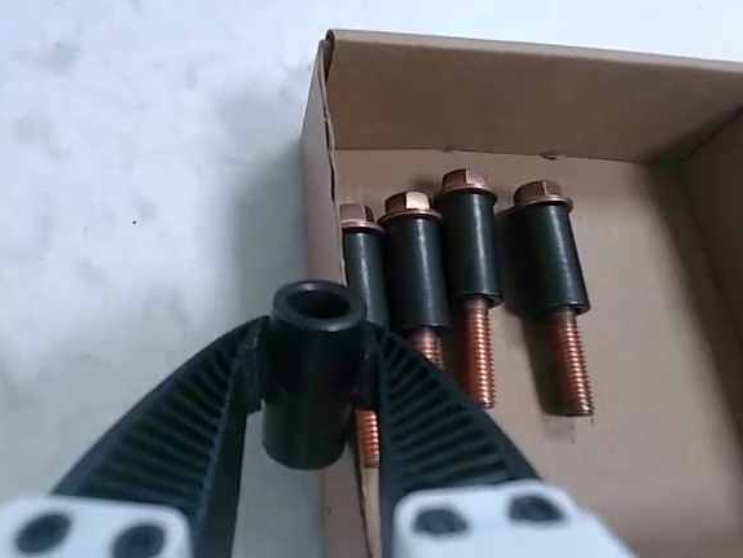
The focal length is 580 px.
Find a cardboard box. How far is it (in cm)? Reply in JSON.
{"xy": [637, 133], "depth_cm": 21.4}
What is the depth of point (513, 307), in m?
0.20
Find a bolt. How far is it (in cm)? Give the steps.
Position in the image: (543, 207)
Endpoints: (538, 182), (578, 414)
Apparent size = √((578 − 538)² + (414 − 182)²) = 235 px
True size ≈ 7.7 cm
Depth = focal length × true size ÷ apparent size = 580 × 7.7 ÷ 235 = 19.0 cm
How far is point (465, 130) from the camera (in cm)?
20.7
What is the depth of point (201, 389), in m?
0.10
